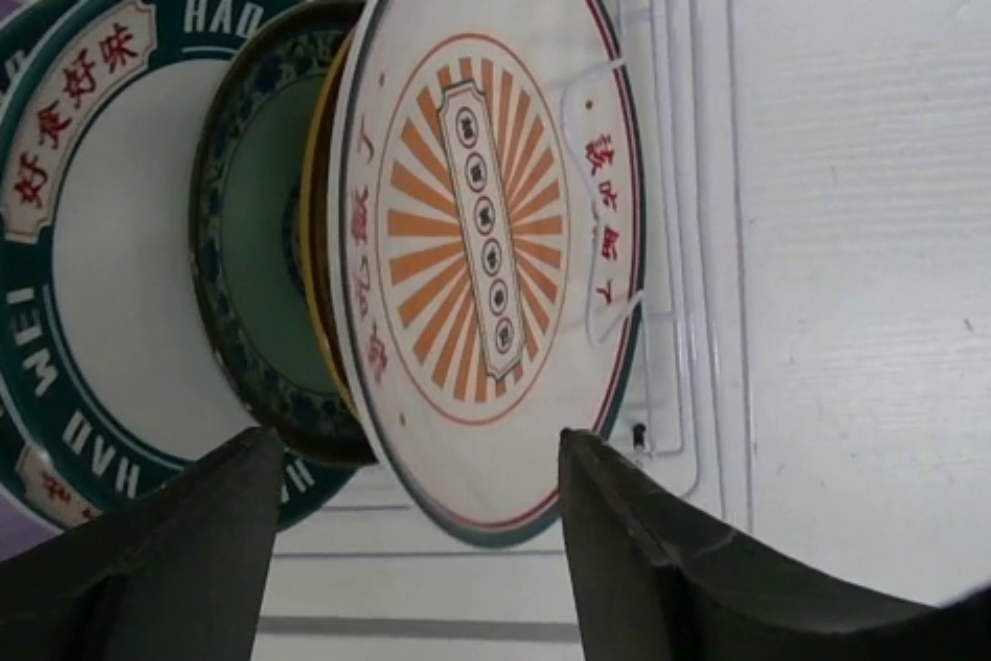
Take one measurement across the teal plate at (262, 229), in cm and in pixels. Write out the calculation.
Real span: about 12.2 cm
Edges: (274, 16), (284, 443)
Apparent span = sqrt((284 - 274)^2 + (443 - 16)^2) = 427 px
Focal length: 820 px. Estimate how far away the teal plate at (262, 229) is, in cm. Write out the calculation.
Distance from the camera = focal length * real span / apparent span = 820 * 12.2 / 427 = 23.4 cm
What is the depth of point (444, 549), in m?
0.409
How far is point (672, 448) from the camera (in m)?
0.361
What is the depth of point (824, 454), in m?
0.347
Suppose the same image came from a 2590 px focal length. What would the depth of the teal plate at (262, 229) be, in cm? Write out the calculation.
Distance from the camera = focal length * real span / apparent span = 2590 * 12.2 / 427 = 74.0 cm
